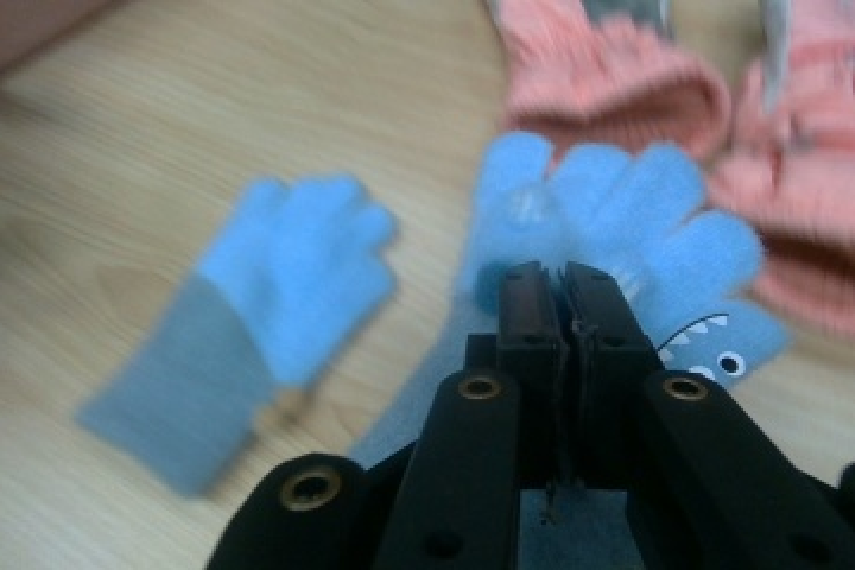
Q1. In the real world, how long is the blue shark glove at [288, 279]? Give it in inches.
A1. 5.2 inches, roughly.

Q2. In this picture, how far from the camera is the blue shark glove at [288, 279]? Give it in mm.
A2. That's 203 millimeters.

